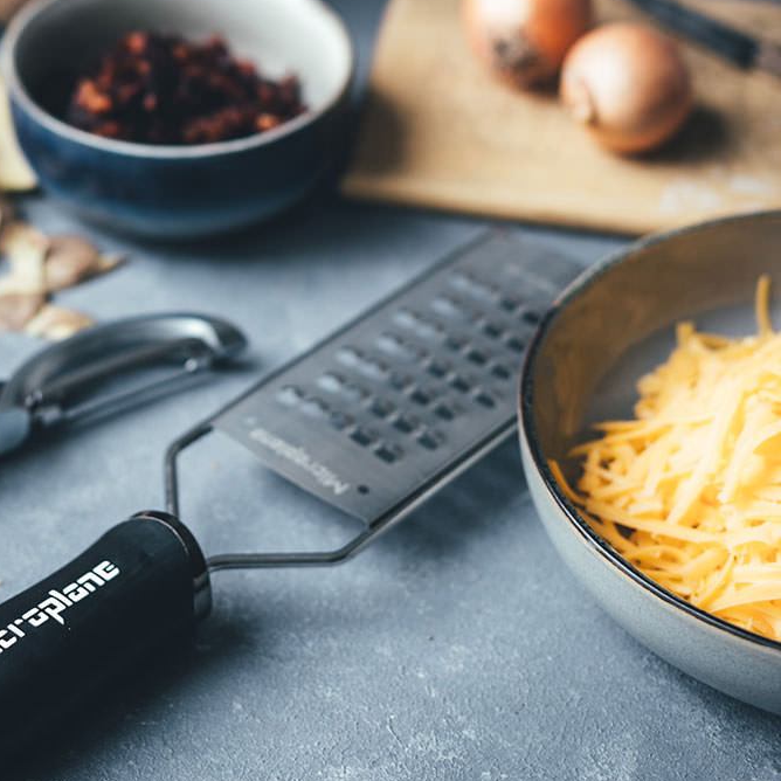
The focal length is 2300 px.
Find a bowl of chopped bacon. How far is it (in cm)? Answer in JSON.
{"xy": [180, 96], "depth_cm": 80.1}
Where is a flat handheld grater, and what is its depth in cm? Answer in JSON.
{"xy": [159, 569], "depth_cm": 64.1}
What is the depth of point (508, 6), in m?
0.848
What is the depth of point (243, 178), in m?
0.771
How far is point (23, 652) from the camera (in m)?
0.619
